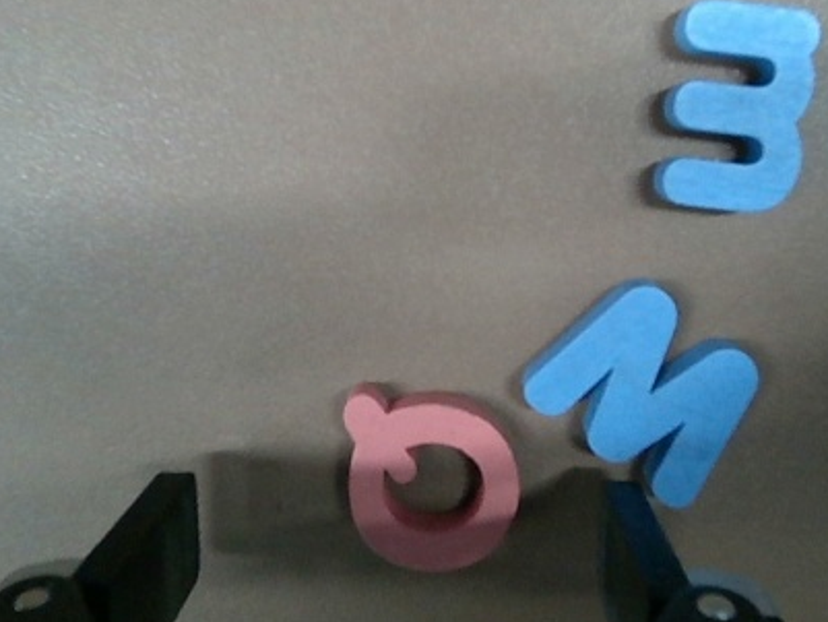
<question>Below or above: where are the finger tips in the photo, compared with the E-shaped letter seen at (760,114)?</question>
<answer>below</answer>
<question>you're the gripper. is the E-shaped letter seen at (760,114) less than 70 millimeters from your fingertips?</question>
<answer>no</answer>
